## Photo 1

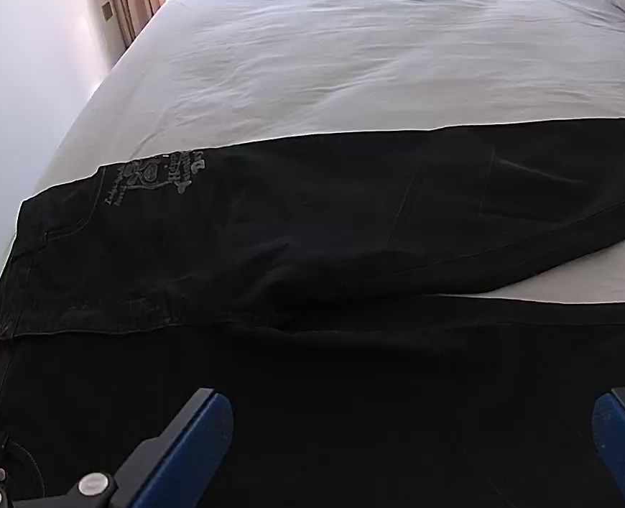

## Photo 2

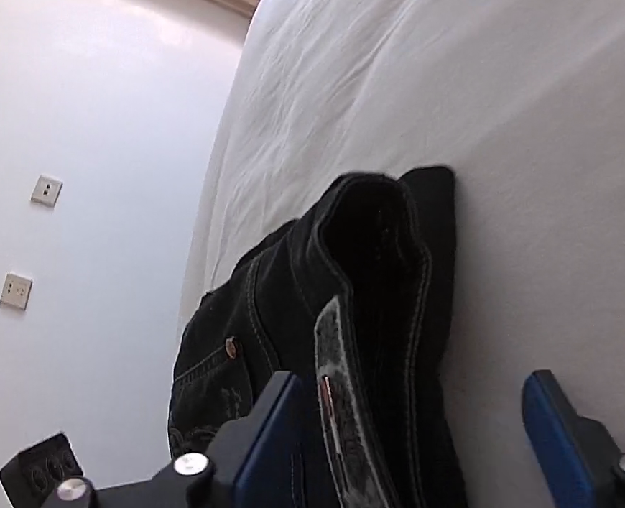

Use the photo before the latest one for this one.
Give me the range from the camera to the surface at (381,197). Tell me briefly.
15.6 inches.
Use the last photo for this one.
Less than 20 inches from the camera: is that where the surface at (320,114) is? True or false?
true
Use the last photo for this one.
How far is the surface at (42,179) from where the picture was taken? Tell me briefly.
Estimated at 50.6 inches.
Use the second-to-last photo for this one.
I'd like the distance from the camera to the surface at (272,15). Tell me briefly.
32.0 inches from the camera.
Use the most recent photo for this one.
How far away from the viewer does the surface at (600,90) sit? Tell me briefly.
Roughly 4.4 inches.
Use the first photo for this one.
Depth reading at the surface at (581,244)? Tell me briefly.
Maybe 13.1 inches.
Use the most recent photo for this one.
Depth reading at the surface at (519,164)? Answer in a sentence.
I'd estimate 5.4 inches.
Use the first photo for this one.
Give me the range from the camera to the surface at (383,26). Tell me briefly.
Somewhere near 28.4 inches.
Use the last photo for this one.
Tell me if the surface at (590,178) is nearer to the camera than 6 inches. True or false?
true
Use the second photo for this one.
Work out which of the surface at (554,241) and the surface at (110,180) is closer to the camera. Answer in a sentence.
It's the surface at (554,241).
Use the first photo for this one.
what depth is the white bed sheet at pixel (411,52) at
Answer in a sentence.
The camera is 25.0 inches from the white bed sheet at pixel (411,52).
